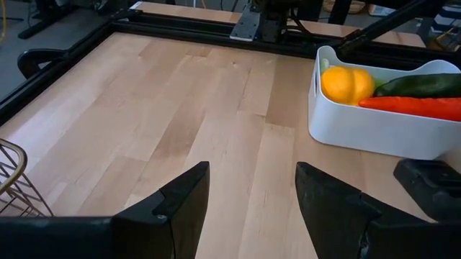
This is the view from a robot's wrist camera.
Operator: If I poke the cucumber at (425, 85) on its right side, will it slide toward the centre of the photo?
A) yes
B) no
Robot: A
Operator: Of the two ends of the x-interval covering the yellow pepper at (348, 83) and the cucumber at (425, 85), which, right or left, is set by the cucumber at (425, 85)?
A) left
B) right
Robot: B
